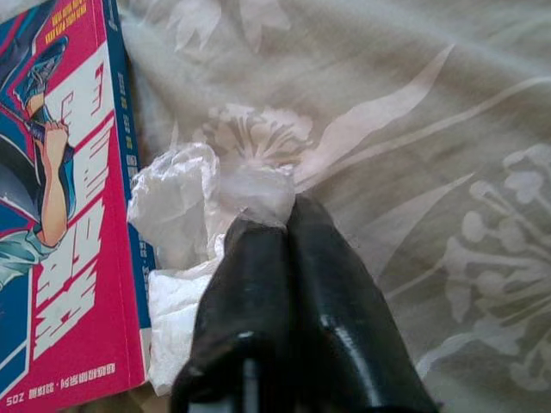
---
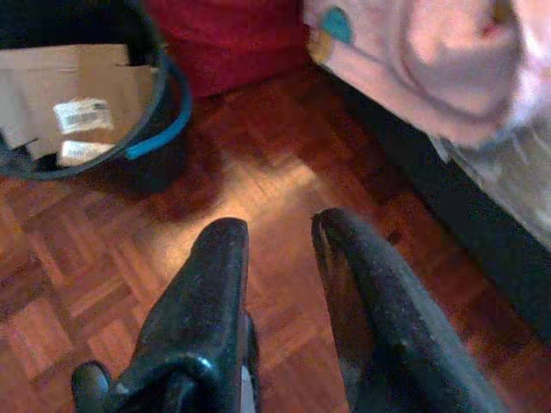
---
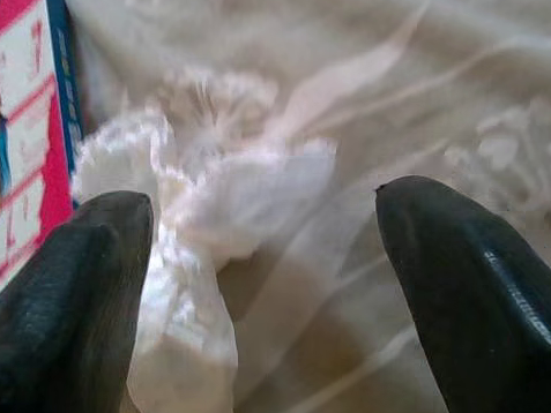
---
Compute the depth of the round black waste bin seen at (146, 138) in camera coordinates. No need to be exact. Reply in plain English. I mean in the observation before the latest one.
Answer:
53 centimeters.
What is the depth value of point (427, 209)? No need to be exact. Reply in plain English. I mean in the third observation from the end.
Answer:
Roughly 11 centimeters from the viewpoint.
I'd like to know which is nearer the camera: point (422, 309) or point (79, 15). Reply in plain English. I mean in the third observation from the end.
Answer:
Pretty sure it's point (422, 309).
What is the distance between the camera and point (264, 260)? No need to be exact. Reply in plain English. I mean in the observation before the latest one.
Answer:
Roughly 72 centimeters.
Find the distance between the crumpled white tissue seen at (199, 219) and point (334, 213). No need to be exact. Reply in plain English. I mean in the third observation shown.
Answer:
~4 centimeters
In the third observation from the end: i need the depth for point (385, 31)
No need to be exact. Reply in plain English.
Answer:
It's 13 centimeters away.
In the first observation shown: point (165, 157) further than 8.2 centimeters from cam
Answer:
yes
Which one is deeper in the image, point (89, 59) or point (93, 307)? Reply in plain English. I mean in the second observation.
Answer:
Point (93, 307) sits farther back.
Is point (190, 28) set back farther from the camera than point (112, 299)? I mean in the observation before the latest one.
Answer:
no
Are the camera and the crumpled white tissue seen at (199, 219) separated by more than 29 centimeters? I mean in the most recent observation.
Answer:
no
